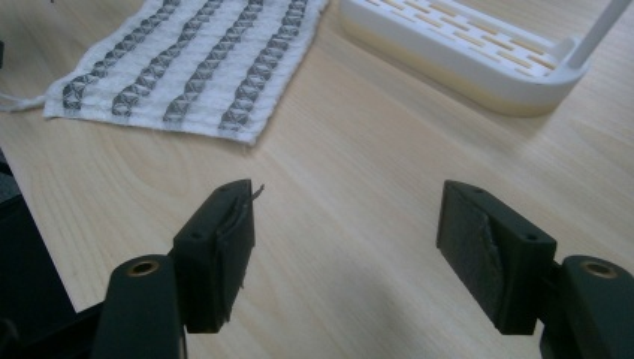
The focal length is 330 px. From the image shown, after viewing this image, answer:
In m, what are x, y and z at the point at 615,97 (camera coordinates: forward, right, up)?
(0.200, 0.185, 0.050)

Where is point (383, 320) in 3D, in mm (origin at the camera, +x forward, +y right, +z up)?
(132, 27, -57)

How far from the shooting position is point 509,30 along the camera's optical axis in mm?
215

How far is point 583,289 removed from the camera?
0.192 ft

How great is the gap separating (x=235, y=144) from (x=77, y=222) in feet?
0.283

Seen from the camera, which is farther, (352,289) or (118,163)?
(118,163)

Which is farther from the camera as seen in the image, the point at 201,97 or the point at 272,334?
the point at 201,97

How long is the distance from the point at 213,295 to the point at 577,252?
0.528 feet

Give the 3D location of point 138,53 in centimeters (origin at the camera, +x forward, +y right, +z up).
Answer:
(22.7, -12.5, 8.9)

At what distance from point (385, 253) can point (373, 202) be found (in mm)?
26

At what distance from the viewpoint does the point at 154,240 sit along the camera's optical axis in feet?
0.499

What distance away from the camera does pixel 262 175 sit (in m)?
0.171

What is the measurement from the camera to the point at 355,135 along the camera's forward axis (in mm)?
185

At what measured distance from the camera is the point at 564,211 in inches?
6.19

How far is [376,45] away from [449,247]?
17.1cm

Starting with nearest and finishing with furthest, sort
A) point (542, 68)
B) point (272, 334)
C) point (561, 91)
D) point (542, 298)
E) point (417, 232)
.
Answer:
point (542, 298) < point (272, 334) < point (417, 232) < point (561, 91) < point (542, 68)

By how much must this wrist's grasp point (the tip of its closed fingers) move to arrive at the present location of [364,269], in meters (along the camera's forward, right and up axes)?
(0.031, 0.012, -0.033)

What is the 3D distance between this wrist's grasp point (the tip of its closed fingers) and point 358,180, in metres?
0.058

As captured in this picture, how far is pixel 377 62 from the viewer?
221 mm

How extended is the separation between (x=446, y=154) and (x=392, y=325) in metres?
0.095

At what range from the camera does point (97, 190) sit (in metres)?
0.167

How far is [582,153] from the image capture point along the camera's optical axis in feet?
0.580

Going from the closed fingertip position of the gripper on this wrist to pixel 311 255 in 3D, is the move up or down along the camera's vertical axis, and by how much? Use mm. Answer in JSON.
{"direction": "down", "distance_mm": 28}

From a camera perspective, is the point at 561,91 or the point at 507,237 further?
the point at 561,91

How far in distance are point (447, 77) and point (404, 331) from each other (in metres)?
0.151

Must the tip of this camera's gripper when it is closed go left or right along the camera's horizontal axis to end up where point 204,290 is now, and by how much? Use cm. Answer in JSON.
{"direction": "left", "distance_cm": 3.2}

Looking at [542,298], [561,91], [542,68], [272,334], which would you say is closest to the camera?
[542,298]
